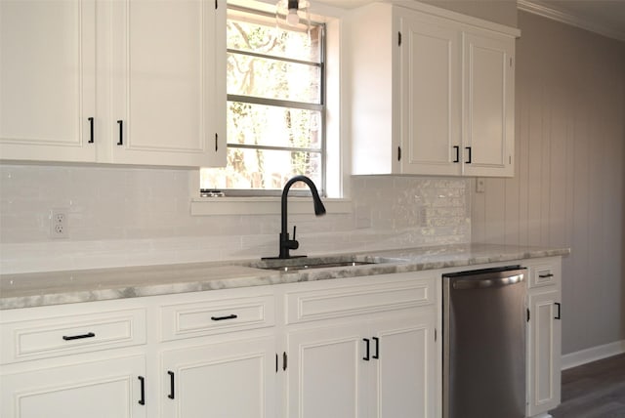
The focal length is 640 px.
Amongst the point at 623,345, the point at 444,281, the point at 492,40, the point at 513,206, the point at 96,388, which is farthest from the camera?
the point at 623,345

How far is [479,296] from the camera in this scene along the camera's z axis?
316cm

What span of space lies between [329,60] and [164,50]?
4.21 feet

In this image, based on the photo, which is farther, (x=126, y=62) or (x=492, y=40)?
(x=492, y=40)

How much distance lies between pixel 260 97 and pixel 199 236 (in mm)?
828

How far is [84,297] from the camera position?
6.55ft

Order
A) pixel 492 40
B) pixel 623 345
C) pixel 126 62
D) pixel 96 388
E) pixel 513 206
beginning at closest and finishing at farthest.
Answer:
1. pixel 96 388
2. pixel 126 62
3. pixel 492 40
4. pixel 513 206
5. pixel 623 345

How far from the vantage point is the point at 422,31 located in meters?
3.43

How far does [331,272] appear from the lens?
102 inches

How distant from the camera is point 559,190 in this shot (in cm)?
487

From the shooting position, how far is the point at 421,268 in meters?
2.93

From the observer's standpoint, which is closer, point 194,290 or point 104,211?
point 194,290

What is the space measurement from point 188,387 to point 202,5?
1.49m

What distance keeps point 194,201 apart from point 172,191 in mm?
116

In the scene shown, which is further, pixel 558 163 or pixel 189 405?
pixel 558 163

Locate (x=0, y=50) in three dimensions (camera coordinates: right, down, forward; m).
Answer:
(-1.04, -0.53, 2.14)

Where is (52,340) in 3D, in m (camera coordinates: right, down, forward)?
(-0.79, 0.40, 1.96)

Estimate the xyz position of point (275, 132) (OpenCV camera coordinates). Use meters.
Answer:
(-0.19, -0.41, 3.41)

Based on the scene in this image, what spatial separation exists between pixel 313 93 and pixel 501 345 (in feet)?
5.47

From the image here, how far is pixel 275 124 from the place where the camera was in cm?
340

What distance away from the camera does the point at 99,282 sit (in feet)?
7.24

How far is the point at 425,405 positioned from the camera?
2990 mm

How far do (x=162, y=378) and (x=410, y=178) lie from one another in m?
2.11
